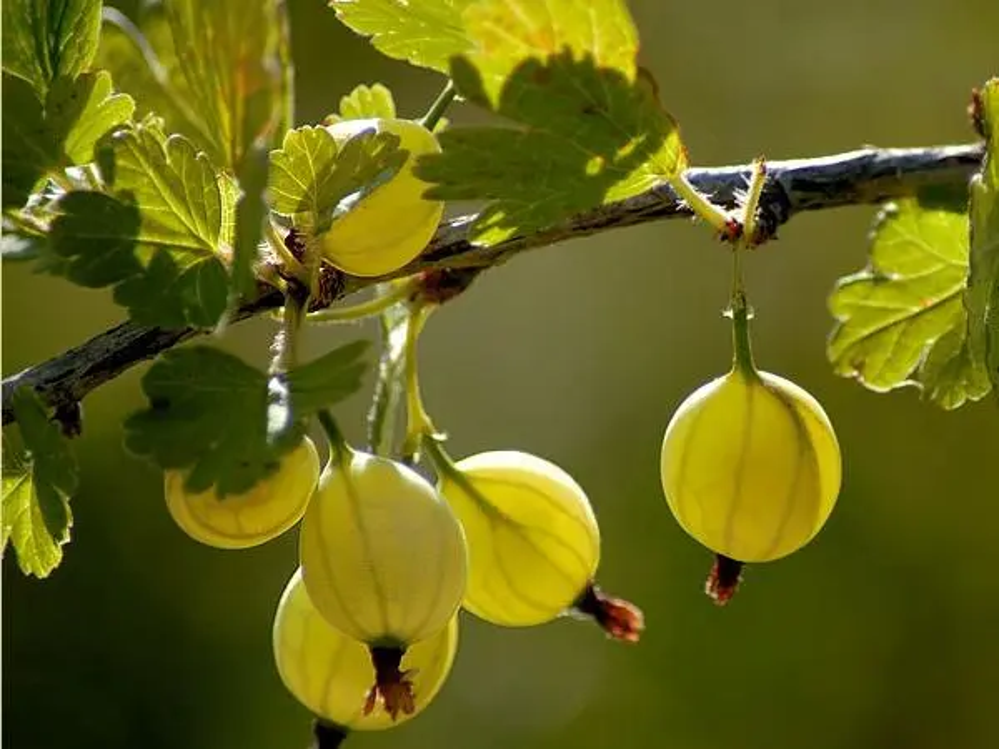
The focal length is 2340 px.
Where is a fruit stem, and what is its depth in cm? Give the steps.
Position in the image: (388, 378)
Opposite edges: (382, 455), (397, 282)
Size in pixels = √((397 − 382)² + (455 − 282)²) = 174 px
Physical size ≈ 1.7 cm
Depth = focal length × physical size ÷ size in pixels = 2340 × 1.7 ÷ 174 = 22.9 cm
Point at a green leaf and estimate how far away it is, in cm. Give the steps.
Position in the image: (230, 413)
Opposite edges: (125, 440), (360, 380)
Size in pixels = √((360 − 125)² + (440 − 380)²) = 243 px
Physical size ≈ 1.9 cm
Depth = focal length × physical size ÷ size in pixels = 2340 × 1.9 ÷ 243 = 18.3 cm
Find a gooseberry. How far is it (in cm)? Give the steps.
Position in the image: (530, 543)
Opposite edges: (467, 458), (620, 638)
Size in pixels = √((620 − 467)² + (638 − 458)²) = 236 px
Physical size ≈ 2.2 cm
Depth = focal length × physical size ÷ size in pixels = 2340 × 2.2 ÷ 236 = 21.8 cm
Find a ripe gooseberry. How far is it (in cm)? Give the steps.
Position in the image: (750, 466)
Opposite edges: (723, 600), (743, 310)
Size in pixels = √((743 − 723)² + (600 − 310)²) = 291 px
Physical size ≈ 2.5 cm
Depth = focal length × physical size ÷ size in pixels = 2340 × 2.5 ÷ 291 = 20.1 cm
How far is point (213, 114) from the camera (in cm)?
18.0
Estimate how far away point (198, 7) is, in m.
0.179
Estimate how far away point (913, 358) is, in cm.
23.9
